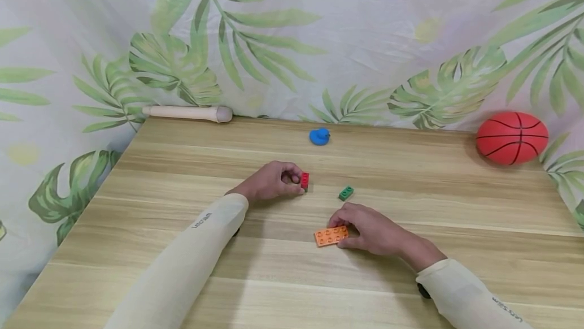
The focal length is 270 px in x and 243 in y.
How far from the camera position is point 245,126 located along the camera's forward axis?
72.8cm

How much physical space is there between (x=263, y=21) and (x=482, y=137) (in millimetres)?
564

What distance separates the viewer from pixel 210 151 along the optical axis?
67.2 cm

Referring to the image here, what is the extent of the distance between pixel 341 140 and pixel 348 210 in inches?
9.79

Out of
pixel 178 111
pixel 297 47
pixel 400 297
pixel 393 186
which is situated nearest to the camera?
pixel 400 297

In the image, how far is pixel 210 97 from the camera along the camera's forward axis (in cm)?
69.1

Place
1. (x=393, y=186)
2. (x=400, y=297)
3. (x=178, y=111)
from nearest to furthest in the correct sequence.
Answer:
(x=400, y=297)
(x=393, y=186)
(x=178, y=111)

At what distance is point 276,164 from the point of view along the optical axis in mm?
561

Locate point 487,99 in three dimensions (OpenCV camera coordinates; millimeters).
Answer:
(451, -167, 610)

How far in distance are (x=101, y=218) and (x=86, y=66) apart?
0.351 meters

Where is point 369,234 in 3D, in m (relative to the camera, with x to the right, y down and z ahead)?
(0.128, 0.129, 0.456)

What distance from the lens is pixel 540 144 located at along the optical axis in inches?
21.97

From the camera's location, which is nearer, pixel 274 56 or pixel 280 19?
pixel 280 19

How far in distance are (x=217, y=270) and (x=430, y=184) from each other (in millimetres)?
482

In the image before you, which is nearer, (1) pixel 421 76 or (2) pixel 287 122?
(1) pixel 421 76

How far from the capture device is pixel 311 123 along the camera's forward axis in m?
0.736

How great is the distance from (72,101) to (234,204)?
42.6 cm

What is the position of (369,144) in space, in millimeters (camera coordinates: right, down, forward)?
(195, -56, 682)

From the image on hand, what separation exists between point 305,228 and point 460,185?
1.202 ft

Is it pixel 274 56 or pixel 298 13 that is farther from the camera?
pixel 274 56

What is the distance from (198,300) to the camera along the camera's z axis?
47.0 cm

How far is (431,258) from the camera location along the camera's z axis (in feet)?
1.337

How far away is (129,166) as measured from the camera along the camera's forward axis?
2.102ft
